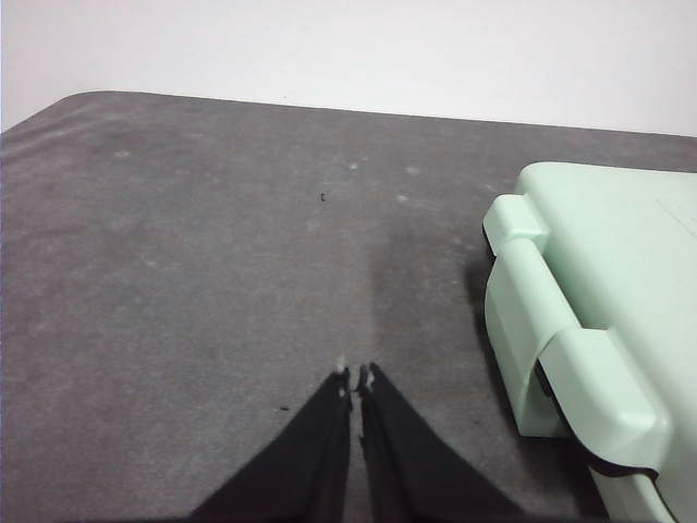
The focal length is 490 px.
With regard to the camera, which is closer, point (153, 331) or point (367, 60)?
point (153, 331)

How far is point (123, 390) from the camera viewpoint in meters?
0.258

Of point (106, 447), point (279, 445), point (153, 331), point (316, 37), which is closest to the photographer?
point (279, 445)

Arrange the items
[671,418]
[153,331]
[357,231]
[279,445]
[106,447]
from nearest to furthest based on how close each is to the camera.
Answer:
[279,445]
[671,418]
[106,447]
[153,331]
[357,231]

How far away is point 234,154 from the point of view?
0.526m

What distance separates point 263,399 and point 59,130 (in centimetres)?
45.3

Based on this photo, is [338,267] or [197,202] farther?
[197,202]

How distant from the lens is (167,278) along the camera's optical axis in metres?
0.339

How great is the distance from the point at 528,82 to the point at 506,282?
0.511 meters

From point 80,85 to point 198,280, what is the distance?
0.490 metres

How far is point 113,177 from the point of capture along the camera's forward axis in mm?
459

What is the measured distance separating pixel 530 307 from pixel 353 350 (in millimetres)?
110

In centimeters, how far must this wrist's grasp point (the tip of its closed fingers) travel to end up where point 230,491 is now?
5.4

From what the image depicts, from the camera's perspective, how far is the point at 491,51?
0.651m

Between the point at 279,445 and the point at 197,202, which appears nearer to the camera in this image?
the point at 279,445

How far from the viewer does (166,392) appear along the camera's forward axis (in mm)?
258

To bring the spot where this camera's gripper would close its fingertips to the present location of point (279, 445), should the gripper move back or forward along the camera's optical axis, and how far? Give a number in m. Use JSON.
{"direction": "back", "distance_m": 0.039}

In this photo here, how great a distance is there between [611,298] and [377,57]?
1.742 ft

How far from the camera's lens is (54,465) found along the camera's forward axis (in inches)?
8.66

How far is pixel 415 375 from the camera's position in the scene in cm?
28.2

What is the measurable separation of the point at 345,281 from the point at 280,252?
6.0 cm

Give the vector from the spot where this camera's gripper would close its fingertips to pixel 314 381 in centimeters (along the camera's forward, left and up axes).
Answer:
(14.9, 2.4, -3.6)

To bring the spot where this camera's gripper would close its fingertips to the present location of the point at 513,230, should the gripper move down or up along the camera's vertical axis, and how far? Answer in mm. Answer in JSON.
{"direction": "up", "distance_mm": 47}

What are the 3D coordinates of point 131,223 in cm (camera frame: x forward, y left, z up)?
(39.3, 17.8, 3.0)

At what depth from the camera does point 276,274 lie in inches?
13.88

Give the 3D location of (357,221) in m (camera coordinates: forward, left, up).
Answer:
(0.425, -0.001, 0.035)

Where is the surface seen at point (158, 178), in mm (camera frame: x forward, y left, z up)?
(464, 185, 78)
